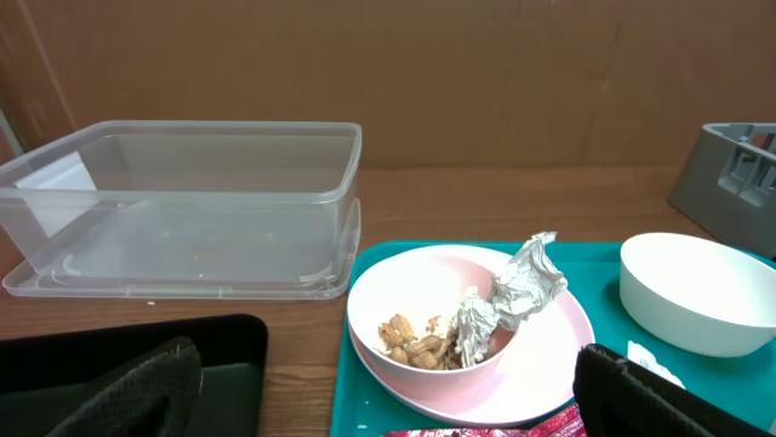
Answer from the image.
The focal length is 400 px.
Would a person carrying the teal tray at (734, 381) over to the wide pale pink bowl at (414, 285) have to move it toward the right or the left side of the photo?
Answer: left
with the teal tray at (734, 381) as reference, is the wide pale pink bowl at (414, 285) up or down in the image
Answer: up
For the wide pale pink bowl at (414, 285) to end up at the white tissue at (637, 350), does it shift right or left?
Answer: right
